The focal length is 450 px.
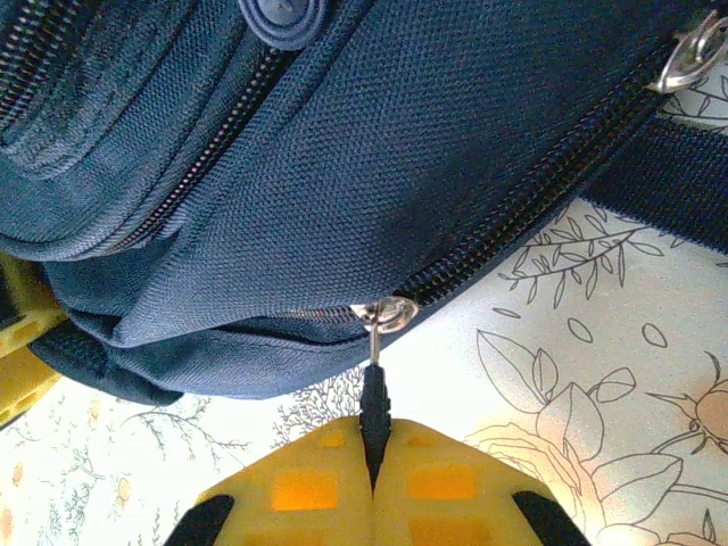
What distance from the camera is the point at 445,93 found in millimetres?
71

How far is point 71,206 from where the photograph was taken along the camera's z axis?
9.6 centimetres

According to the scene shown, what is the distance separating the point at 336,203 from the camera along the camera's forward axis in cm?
8.0

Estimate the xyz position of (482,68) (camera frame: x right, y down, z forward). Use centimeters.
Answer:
(1.8, -3.3, 7.0)

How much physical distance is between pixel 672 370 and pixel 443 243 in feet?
0.20

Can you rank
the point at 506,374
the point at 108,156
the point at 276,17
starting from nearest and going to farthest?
the point at 276,17, the point at 108,156, the point at 506,374

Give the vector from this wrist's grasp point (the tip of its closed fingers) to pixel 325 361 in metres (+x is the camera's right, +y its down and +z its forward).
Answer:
(-0.012, -0.012, 0.024)

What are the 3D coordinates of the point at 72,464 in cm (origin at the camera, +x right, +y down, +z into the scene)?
(-18.5, 12.0, 27.5)

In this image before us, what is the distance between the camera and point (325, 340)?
11.0cm

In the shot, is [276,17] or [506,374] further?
[506,374]

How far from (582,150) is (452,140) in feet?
0.10

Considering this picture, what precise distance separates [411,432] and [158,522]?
188mm

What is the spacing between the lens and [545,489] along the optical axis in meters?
0.06

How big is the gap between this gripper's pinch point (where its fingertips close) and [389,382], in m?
0.05

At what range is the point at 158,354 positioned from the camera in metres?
0.13

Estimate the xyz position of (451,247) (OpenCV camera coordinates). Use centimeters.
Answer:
(1.7, -0.5, 8.9)

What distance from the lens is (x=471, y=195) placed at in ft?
0.28

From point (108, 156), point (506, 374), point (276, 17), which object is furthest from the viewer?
point (506, 374)

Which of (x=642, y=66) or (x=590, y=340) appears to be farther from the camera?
(x=590, y=340)

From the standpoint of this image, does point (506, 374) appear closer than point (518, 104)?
No

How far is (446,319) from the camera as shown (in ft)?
0.43

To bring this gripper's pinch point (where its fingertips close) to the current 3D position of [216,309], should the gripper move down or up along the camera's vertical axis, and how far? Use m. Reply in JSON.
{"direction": "up", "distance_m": 0.027}

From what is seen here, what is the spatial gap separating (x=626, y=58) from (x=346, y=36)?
0.05m

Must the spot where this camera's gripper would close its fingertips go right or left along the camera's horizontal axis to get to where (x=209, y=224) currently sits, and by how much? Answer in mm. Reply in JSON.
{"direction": "left", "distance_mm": 32}

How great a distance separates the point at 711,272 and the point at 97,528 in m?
0.31

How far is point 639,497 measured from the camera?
9.7 cm

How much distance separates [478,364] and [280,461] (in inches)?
2.68
